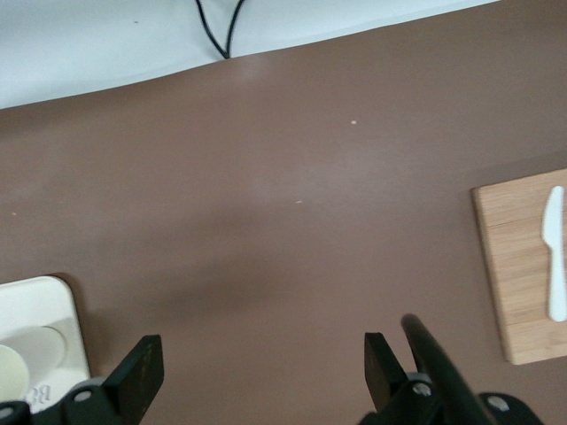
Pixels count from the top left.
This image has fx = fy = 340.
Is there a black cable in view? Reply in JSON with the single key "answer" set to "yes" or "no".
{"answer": "yes"}

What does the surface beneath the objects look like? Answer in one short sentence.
It is a smooth, plain brown surface.

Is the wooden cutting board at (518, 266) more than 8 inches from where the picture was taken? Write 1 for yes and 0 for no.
1

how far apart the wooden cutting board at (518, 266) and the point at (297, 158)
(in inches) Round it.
13 inches

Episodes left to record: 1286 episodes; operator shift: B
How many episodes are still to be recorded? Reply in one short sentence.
There are 1286 episodes left to record.

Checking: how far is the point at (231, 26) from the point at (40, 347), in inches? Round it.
19 inches

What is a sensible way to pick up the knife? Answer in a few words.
Grip it by the handle.

